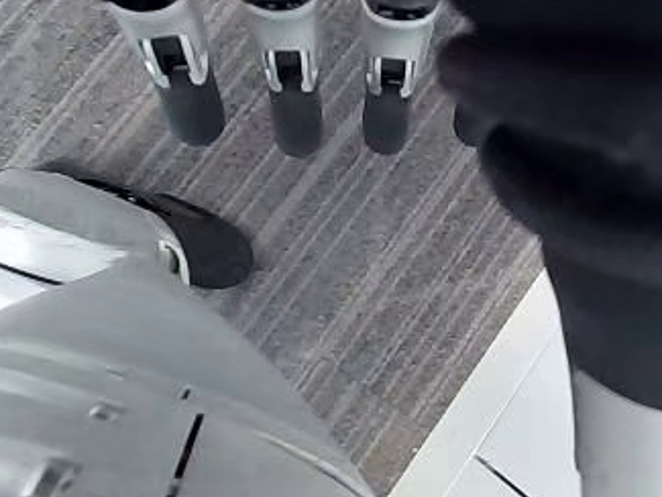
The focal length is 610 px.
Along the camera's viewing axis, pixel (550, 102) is 6 centimetres out.
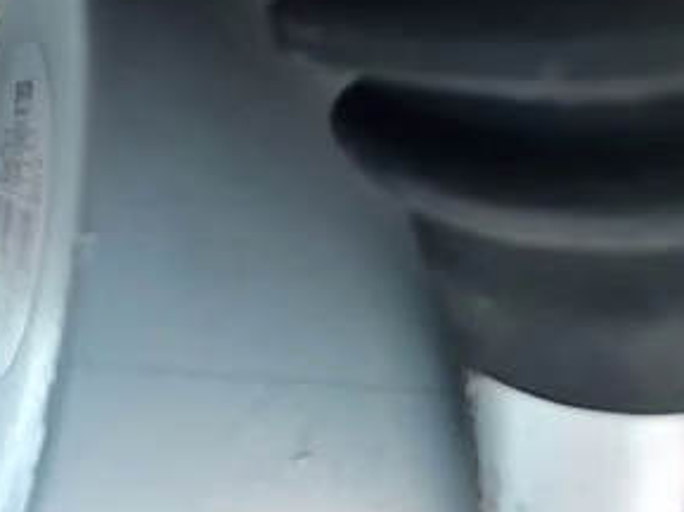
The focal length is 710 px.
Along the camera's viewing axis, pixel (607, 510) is 7 centimetres out.
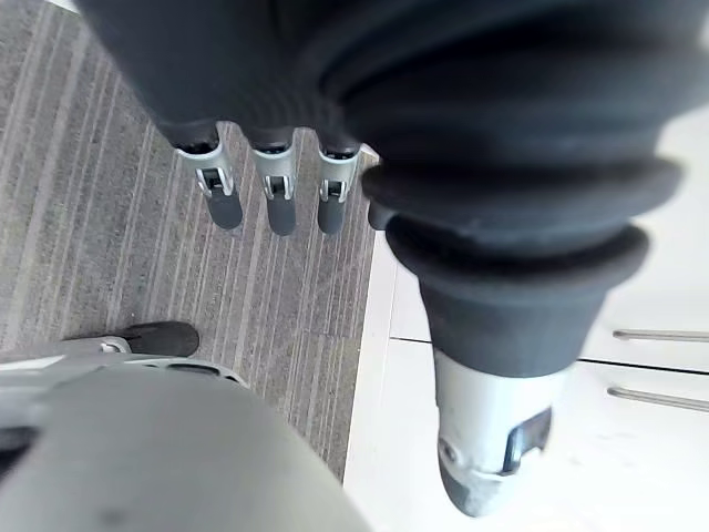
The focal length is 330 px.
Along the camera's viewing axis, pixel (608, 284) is 6 centimetres out.
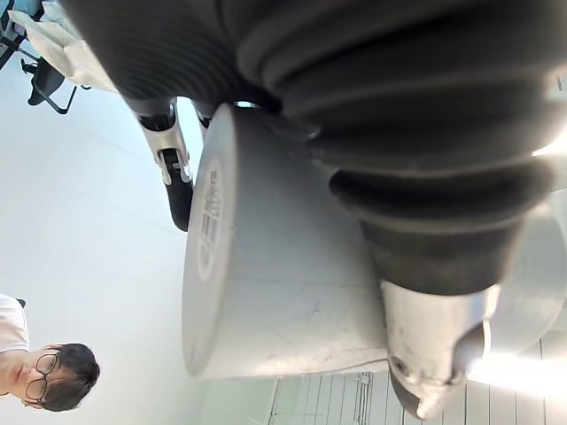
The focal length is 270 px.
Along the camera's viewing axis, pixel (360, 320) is 8 centimetres out.
